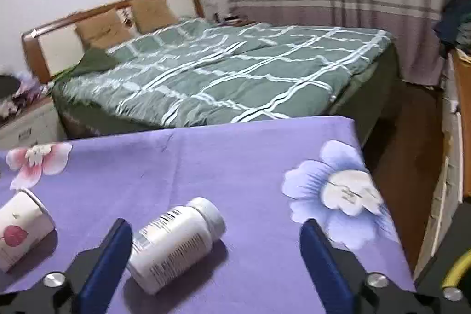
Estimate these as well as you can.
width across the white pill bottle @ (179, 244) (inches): 1.8
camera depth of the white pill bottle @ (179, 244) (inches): 7.7
